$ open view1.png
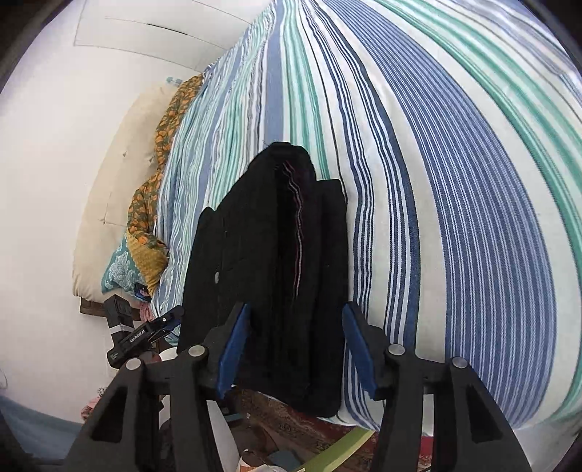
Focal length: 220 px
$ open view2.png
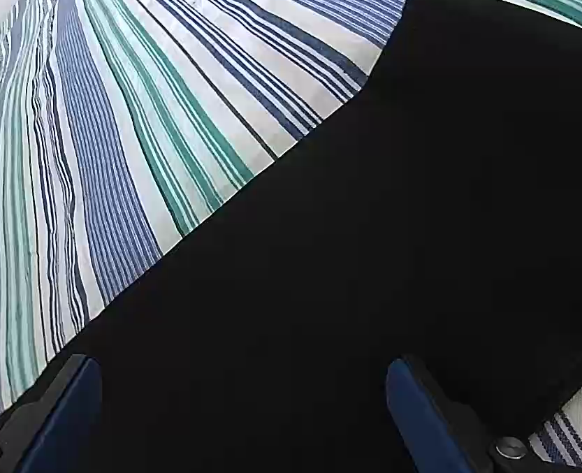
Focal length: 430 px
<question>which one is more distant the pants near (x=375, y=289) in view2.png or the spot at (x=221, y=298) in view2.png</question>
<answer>The spot at (x=221, y=298) in view2.png</answer>
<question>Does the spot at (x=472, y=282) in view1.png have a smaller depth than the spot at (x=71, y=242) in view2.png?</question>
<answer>Yep</answer>
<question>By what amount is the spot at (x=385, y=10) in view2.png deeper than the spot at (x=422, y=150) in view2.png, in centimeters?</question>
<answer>4.1 cm</answer>
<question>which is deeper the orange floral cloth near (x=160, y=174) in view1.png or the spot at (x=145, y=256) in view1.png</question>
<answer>The orange floral cloth near (x=160, y=174) in view1.png</answer>
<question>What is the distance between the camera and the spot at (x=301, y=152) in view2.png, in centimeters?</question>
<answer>18.4 cm</answer>
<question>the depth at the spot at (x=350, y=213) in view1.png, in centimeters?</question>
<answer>16.2 cm</answer>
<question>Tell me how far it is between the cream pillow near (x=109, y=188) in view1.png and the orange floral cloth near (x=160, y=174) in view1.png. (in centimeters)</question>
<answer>40.3 cm</answer>
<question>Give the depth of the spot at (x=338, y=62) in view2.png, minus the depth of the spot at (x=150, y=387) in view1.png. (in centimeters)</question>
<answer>13.4 cm</answer>
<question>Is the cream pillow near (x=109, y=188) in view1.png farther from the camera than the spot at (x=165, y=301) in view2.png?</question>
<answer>Yep</answer>
